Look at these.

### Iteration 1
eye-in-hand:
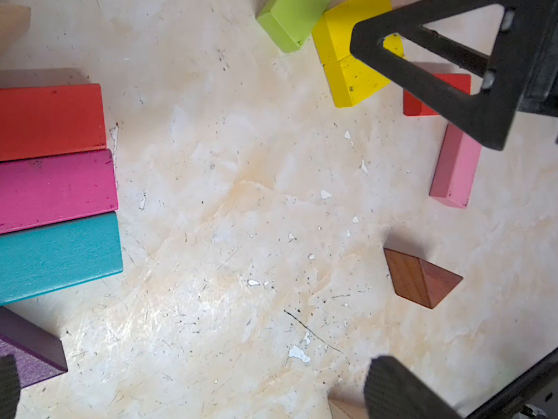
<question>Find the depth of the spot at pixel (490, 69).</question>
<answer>The depth at the spot at pixel (490, 69) is 6.7in.</answer>

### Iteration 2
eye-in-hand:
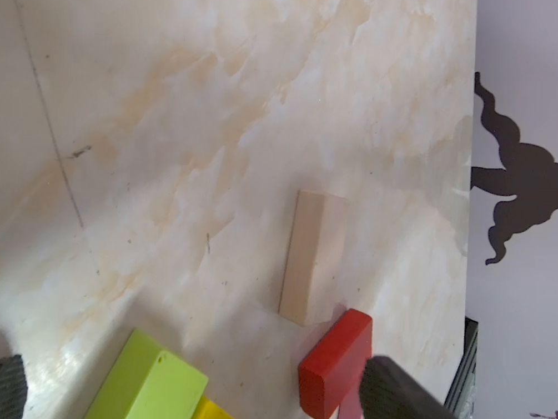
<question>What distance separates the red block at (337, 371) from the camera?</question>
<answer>The camera sees the red block at (337, 371) at a depth of 8.7in.</answer>
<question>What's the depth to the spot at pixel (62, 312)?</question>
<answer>From the lens, the spot at pixel (62, 312) is about 3.6in away.</answer>
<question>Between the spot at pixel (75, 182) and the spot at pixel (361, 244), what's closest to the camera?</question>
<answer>Of the spot at pixel (75, 182) and the spot at pixel (361, 244), the shallower in depth is the spot at pixel (75, 182).</answer>

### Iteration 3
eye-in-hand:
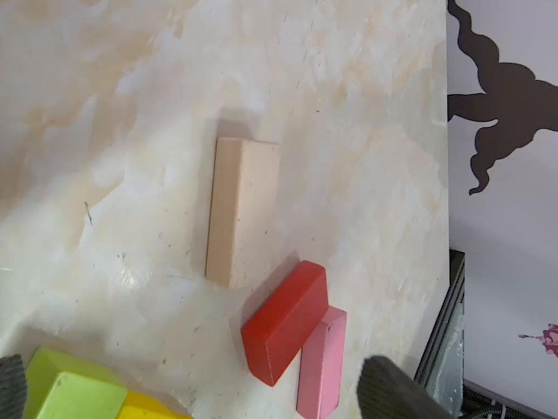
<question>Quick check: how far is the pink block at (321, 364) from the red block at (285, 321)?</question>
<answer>The distance separating the pink block at (321, 364) and the red block at (285, 321) is roughly 2.4in.</answer>
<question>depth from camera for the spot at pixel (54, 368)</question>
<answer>The picture puts the spot at pixel (54, 368) at a depth of 3.7in.</answer>
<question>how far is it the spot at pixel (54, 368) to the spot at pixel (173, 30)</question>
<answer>The spot at pixel (54, 368) and the spot at pixel (173, 30) sit about 4.1in from each other.</answer>
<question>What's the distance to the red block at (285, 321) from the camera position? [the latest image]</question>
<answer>From where the picture was taken, the red block at (285, 321) is about 7.8in away.</answer>
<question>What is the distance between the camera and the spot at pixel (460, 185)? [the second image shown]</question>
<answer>The spot at pixel (460, 185) lies at roughly 17.9in from the camera.</answer>
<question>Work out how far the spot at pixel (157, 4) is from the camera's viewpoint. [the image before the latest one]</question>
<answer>The spot at pixel (157, 4) has a depth from the camera of 3.9in.</answer>
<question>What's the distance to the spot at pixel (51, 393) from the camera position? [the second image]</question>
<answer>The estimated depth of the spot at pixel (51, 393) from the camera is 3.6in.</answer>
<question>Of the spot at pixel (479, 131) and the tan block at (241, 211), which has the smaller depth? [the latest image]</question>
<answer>Between the tan block at (241, 211) and the spot at pixel (479, 131), the nearer to the camera turns out to be the tan block at (241, 211).</answer>
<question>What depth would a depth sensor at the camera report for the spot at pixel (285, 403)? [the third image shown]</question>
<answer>The spot at pixel (285, 403) is at a depth of 9.3in.</answer>
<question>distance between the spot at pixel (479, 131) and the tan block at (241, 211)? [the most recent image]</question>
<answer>The straight-line distance between the spot at pixel (479, 131) and the tan block at (241, 211) is 19.1in.</answer>
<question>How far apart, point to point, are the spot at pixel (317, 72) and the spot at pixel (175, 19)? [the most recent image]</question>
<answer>The distance separating the spot at pixel (317, 72) and the spot at pixel (175, 19) is roughly 4.2in.</answer>
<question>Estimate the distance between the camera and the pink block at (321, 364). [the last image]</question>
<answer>The distance from the camera to the pink block at (321, 364) is 9.6in.</answer>
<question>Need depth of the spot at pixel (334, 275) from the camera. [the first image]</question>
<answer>The spot at pixel (334, 275) is at a depth of 11.4in.</answer>
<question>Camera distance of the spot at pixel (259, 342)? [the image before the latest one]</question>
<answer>The spot at pixel (259, 342) is at a depth of 6.9in.</answer>
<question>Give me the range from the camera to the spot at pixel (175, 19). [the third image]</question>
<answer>The camera sees the spot at pixel (175, 19) at a depth of 4.7in.</answer>
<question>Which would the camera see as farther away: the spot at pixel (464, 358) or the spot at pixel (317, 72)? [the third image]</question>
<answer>Depth comparison of the spot at pixel (464, 358) and the spot at pixel (317, 72): the farther is the spot at pixel (464, 358).</answer>
